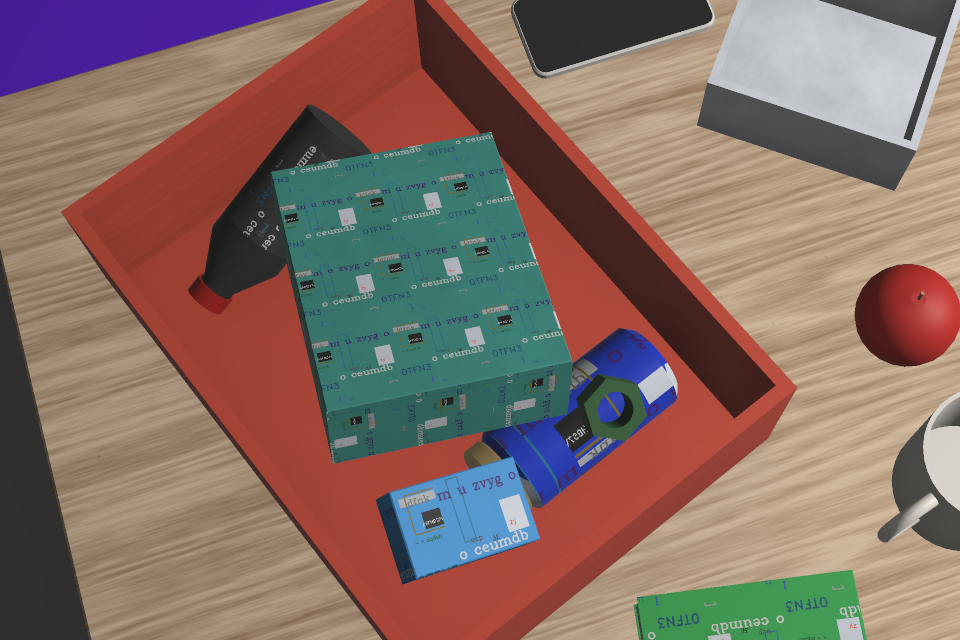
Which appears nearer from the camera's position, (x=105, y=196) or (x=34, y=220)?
(x=105, y=196)

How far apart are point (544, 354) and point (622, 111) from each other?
0.321 metres

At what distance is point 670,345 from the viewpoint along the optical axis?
1104 mm

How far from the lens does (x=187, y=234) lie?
1.145m

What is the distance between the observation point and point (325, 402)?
2.948 feet

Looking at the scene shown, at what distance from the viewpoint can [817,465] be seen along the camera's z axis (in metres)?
1.077

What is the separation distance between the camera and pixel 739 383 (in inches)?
40.54

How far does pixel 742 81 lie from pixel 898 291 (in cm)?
22.5

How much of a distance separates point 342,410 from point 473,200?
7.05 inches

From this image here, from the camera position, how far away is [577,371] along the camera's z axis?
3.418 feet

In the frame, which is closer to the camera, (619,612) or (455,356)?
(455,356)

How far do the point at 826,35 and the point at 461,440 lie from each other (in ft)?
1.416

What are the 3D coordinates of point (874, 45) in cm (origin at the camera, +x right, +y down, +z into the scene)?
(30.7, -21.4, 118.8)

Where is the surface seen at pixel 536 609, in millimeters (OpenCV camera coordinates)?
(36, 184, 973)

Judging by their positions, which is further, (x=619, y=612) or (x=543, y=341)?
(x=619, y=612)

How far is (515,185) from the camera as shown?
1153 millimetres

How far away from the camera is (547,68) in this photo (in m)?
1.181
